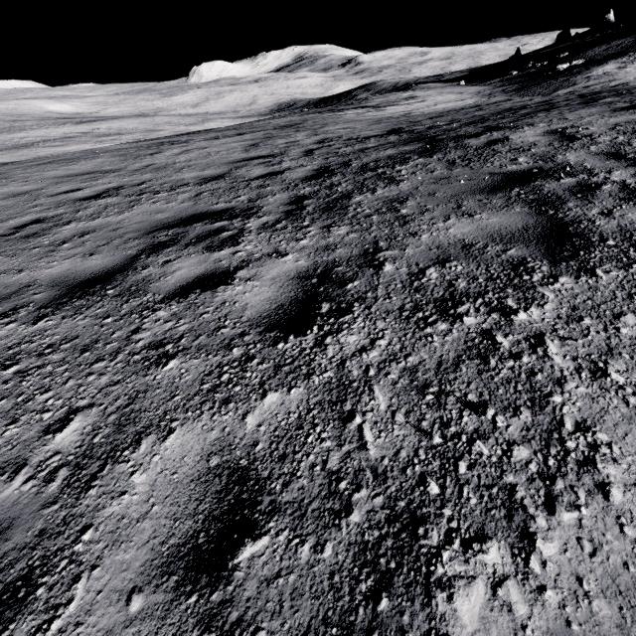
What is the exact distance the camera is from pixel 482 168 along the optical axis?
4.46 metres

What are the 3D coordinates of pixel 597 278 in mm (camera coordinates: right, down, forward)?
(1864, -262, 2119)

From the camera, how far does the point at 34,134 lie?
49.7 m

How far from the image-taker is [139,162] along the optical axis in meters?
8.55

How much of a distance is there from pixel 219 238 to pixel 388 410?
2.86 m

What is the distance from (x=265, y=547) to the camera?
1145mm

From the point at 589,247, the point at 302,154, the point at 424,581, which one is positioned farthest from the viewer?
the point at 302,154

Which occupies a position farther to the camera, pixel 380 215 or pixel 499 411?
pixel 380 215

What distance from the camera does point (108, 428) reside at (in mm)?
1620

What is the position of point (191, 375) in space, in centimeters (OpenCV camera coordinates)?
(-74, 34, 187)

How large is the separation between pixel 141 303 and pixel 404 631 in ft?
8.50

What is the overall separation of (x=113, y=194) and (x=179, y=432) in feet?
19.8

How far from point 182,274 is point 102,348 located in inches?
40.2

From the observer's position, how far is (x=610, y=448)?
1.26m

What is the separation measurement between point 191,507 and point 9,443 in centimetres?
111

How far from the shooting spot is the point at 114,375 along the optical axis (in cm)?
193

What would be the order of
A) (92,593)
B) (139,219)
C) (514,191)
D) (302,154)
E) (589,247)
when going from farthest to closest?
(302,154), (139,219), (514,191), (589,247), (92,593)

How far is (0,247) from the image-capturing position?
161 inches

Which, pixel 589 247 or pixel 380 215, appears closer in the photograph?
pixel 589 247

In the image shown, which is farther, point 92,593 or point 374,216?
point 374,216

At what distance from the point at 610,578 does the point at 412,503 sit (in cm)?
59

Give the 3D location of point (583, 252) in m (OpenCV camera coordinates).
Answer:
(2.00, -0.49, 2.39)

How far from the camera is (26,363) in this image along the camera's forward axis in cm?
211
